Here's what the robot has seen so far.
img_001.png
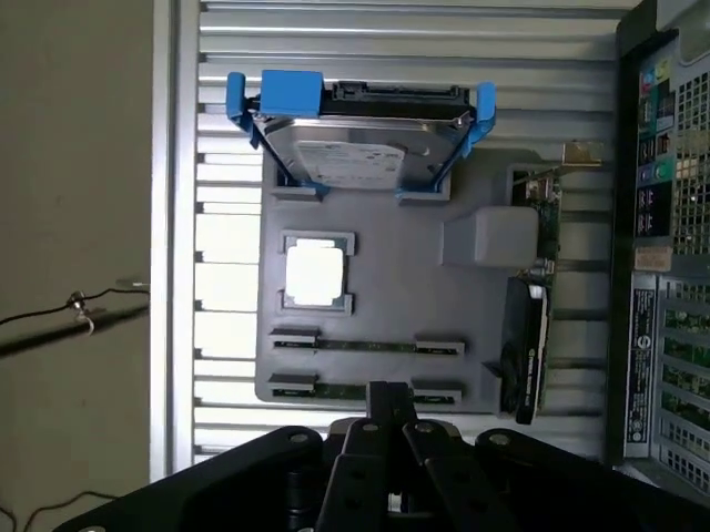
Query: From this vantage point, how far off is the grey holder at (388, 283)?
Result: In this image, the depth of the grey holder at (388, 283) is roughly 13.4 in.
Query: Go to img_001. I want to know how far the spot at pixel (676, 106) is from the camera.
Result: The depth of the spot at pixel (676, 106) is 11.3 in.
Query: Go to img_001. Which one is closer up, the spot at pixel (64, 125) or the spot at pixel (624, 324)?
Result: Measured from the camera, the closer of the spot at pixel (64, 125) and the spot at pixel (624, 324) is the spot at pixel (624, 324).
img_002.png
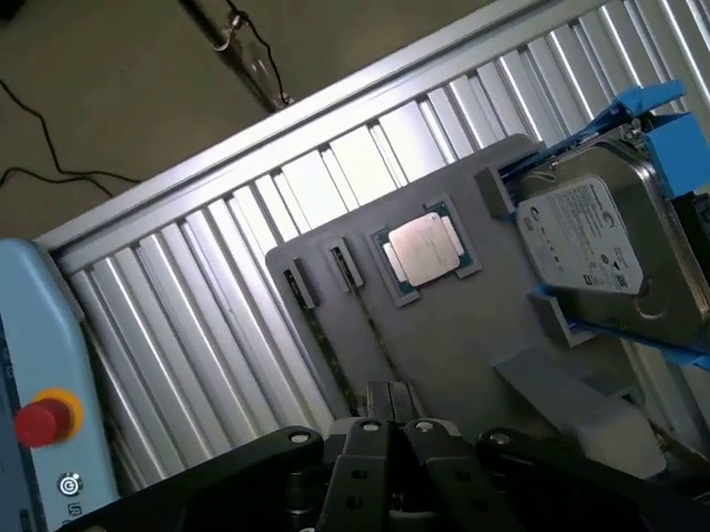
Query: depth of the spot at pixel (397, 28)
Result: From where the picture was taken, the spot at pixel (397, 28) is about 44.2 in away.
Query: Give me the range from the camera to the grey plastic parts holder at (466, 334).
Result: In camera coordinates, the grey plastic parts holder at (466, 334) has a depth of 12.3 in.
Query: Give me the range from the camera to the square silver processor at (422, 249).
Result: From the viewpoint of this photo, the square silver processor at (422, 249) is 11.7 in away.
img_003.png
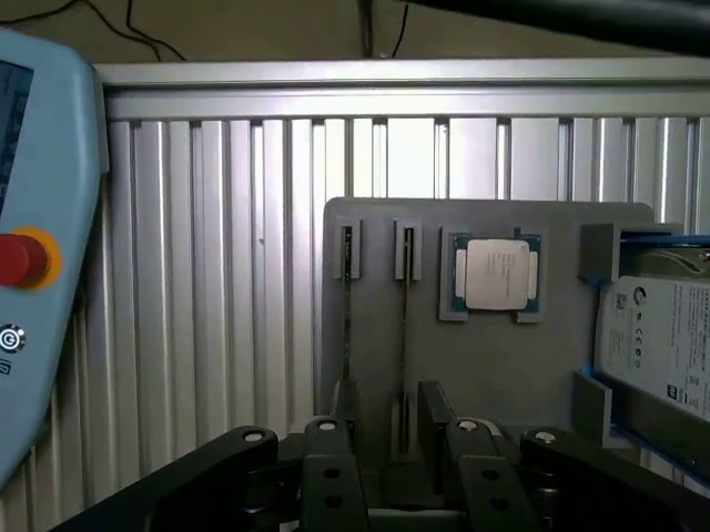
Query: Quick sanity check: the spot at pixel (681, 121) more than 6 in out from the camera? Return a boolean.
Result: true
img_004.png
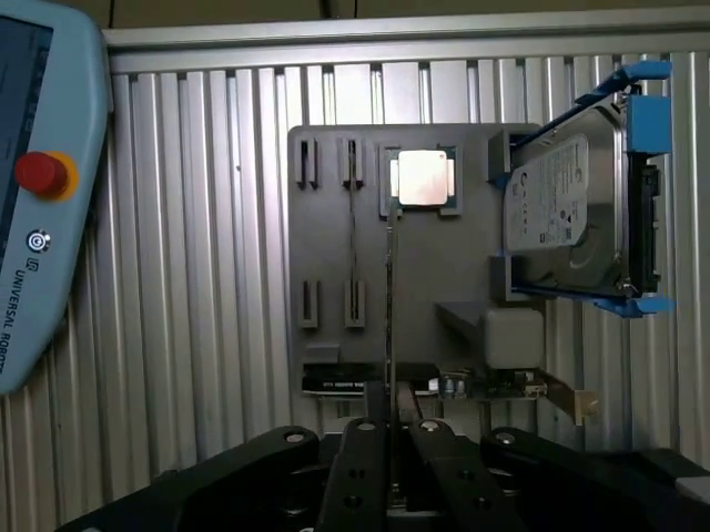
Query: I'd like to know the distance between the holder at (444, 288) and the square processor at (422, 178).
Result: Taking depth into account, the holder at (444, 288) and the square processor at (422, 178) are 3.5 in apart.
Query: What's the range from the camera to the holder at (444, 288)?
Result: The distance between the lens and the holder at (444, 288) is 13.9 in.
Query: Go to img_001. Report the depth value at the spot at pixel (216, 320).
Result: The range from the camera to the spot at pixel (216, 320) is 14.0 in.
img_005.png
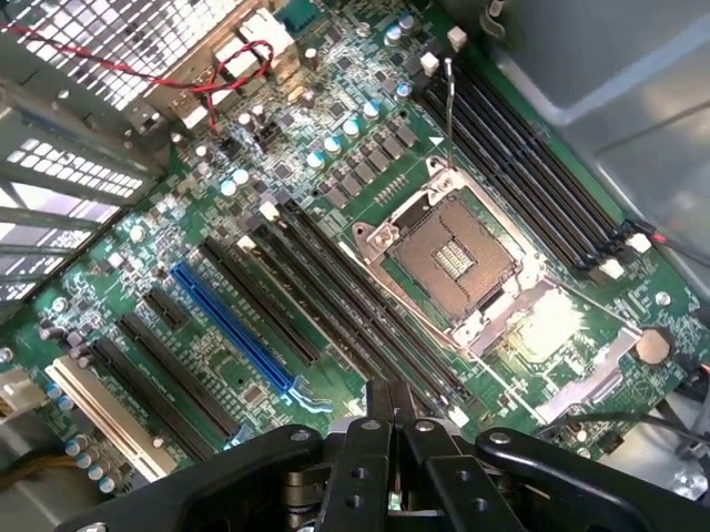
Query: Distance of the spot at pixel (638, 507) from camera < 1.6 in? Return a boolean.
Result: false
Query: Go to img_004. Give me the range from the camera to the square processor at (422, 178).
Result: The square processor at (422, 178) is at a depth of 13.2 in.
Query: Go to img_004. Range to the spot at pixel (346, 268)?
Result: From the lens, the spot at pixel (346, 268) is about 13.8 in away.
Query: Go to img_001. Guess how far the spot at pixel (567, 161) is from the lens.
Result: Measured from the camera, the spot at pixel (567, 161) is 8.7 in away.
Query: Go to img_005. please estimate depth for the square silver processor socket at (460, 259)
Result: The depth of the square silver processor socket at (460, 259) is 9.7 in.
